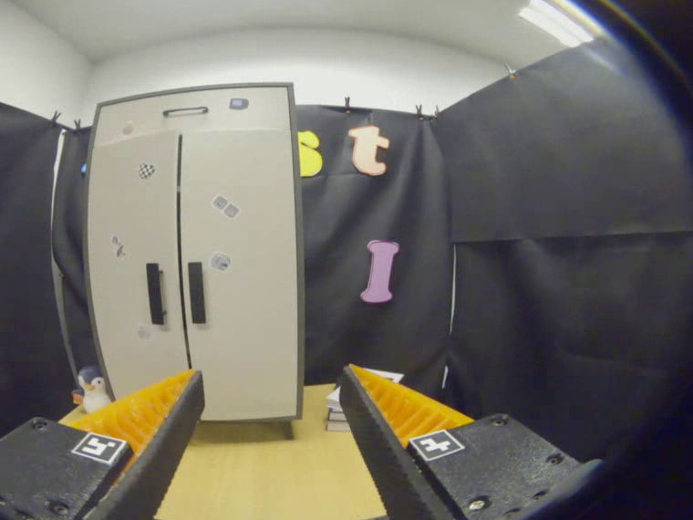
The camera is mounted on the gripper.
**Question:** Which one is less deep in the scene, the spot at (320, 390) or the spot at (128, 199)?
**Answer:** the spot at (128, 199)

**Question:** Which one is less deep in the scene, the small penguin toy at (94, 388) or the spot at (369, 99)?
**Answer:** the small penguin toy at (94, 388)

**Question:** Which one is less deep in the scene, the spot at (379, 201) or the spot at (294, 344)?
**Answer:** the spot at (294, 344)

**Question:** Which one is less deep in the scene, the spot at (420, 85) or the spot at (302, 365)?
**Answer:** the spot at (302, 365)

